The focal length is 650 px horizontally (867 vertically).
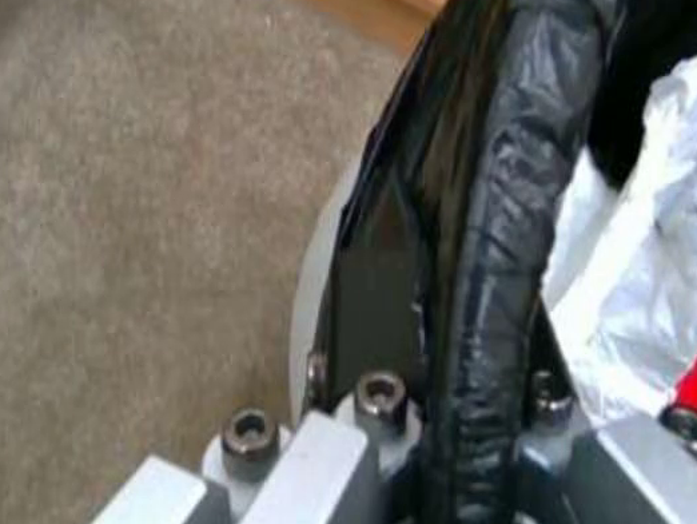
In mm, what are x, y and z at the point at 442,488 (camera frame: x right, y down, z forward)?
(13, 23, 89)

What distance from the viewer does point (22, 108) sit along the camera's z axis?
0.53 meters

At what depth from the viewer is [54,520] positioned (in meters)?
0.41

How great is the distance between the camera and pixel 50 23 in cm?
57.3

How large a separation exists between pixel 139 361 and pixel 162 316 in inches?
1.29

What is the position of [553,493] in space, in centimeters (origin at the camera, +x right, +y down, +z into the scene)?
(2.9, 2.5, 9.4)

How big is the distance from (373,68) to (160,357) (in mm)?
330

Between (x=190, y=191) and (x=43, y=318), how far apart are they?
140 mm

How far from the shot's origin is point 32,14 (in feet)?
1.88

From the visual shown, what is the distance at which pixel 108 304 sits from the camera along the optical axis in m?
0.48

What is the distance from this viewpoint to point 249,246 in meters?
0.55

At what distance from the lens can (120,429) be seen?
449 mm

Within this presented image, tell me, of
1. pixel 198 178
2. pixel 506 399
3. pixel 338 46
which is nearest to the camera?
pixel 506 399

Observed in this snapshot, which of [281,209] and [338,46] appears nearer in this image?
[281,209]

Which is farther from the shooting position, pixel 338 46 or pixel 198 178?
pixel 338 46

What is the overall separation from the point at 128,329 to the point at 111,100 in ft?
0.55

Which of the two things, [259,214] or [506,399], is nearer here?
[506,399]

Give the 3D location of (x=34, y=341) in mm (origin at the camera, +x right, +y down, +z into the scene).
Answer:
(-219, 41, 455)

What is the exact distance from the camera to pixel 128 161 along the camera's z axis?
0.54 metres

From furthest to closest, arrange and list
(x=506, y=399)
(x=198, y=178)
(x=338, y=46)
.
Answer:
(x=338, y=46) → (x=198, y=178) → (x=506, y=399)

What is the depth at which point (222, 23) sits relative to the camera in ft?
2.10

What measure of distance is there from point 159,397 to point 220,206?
0.14 meters

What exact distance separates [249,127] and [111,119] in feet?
0.39
